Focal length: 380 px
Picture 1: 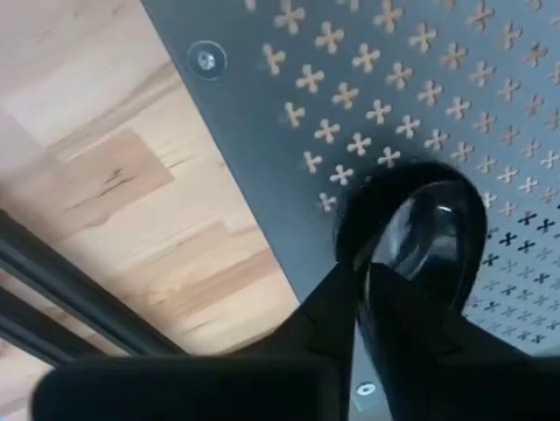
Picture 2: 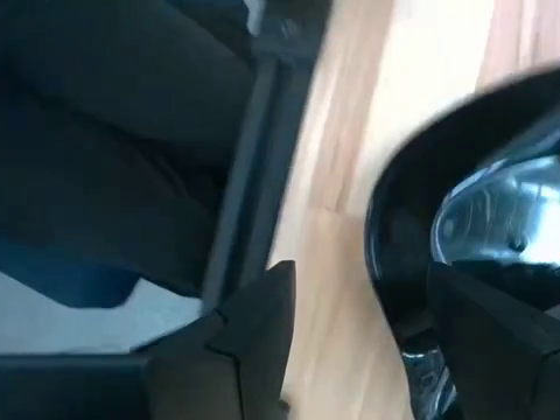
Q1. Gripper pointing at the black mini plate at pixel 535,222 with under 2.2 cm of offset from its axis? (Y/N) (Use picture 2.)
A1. N

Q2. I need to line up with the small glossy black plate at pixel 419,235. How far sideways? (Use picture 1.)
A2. right 2.0 cm

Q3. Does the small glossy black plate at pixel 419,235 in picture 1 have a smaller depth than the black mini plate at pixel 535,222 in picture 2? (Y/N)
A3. N

